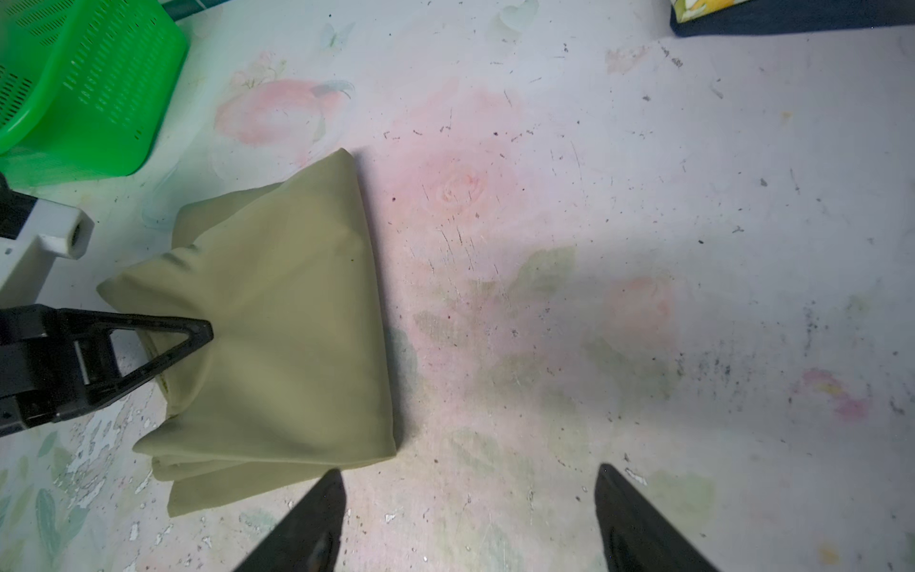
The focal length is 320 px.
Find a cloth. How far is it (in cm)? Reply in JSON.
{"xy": [278, 400], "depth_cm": 23.4}
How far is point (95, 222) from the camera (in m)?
0.384
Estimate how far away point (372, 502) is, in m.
0.213
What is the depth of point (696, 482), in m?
0.171
